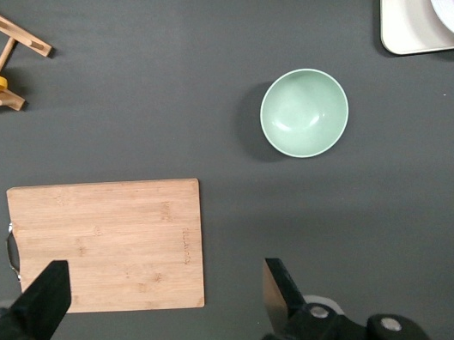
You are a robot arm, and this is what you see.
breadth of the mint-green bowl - 13.5 cm
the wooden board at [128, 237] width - 32.6 cm
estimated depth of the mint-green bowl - 54.5 cm
